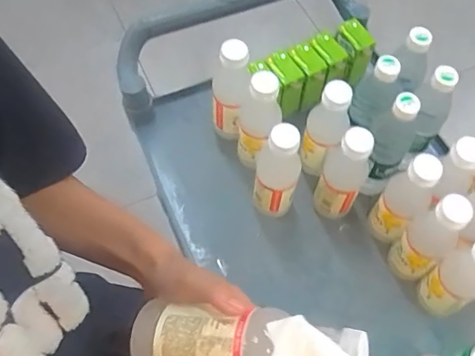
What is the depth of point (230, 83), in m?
0.716
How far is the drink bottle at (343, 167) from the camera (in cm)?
69.0
